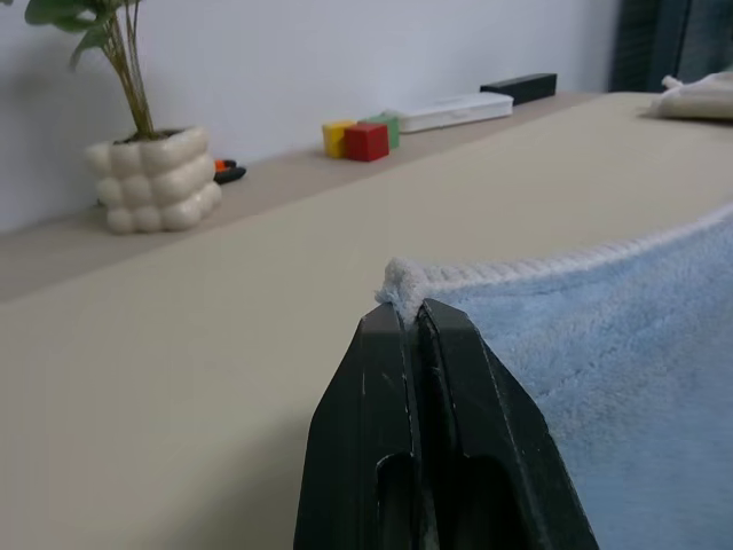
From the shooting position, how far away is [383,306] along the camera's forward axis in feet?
0.300

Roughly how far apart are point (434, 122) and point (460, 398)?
0.687m

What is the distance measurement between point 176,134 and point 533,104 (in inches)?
25.09

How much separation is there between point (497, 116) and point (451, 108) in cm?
8.4

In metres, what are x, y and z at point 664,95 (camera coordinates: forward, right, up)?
(0.613, 0.411, 0.255)

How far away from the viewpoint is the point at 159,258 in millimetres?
359

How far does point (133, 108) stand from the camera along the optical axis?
413mm

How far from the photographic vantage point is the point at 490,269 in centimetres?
10.7

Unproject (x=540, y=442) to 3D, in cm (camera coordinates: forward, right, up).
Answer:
(6.1, 2.4, -2.2)

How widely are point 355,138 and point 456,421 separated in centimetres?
54.0

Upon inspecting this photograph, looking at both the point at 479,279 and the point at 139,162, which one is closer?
the point at 479,279

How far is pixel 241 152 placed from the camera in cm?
60.7

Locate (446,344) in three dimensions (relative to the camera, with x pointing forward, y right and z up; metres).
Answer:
(0.073, 0.013, -0.010)

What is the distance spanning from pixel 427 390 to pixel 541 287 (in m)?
0.054

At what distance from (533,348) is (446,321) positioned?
0.124 feet

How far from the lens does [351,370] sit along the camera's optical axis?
0.071 meters

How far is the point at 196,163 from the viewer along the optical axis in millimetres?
431

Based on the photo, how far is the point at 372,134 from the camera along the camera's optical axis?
559mm

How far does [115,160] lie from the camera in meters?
0.395
